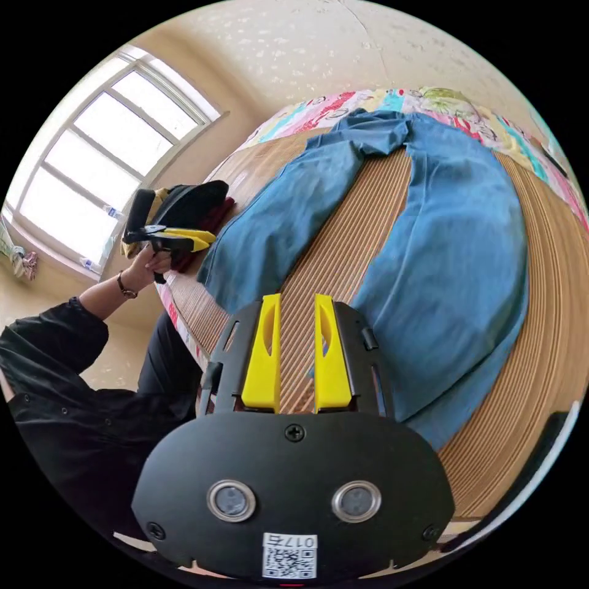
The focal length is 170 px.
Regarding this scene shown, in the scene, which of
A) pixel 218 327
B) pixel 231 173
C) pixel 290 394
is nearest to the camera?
pixel 290 394

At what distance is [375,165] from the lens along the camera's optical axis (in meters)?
0.267

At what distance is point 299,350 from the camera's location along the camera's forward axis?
0.739 feet

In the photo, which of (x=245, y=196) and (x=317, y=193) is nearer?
(x=317, y=193)

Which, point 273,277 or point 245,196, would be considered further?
point 245,196

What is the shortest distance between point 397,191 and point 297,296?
0.808 ft

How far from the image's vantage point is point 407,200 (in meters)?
0.207

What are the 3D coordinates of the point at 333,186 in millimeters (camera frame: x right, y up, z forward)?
(71, 216, 279)

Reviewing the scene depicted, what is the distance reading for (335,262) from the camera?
244 mm

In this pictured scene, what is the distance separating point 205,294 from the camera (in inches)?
14.52

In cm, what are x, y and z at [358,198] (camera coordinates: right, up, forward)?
(11.1, 18.1, 26.3)

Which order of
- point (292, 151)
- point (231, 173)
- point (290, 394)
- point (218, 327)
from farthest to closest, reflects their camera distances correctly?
point (231, 173) > point (292, 151) > point (218, 327) > point (290, 394)

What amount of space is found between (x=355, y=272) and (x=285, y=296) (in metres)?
0.108

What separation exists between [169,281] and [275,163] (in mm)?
561

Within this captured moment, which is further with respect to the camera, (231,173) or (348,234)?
(231,173)

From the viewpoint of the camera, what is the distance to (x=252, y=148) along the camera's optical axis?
703 millimetres

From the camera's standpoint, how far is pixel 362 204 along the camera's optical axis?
255mm

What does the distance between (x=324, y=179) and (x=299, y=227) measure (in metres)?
0.134

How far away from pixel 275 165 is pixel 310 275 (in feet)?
1.533

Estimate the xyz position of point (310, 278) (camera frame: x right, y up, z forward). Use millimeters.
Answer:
(23, 34, 254)

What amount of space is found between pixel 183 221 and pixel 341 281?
494 mm

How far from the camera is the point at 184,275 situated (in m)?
0.471

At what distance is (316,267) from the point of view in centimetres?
25.6
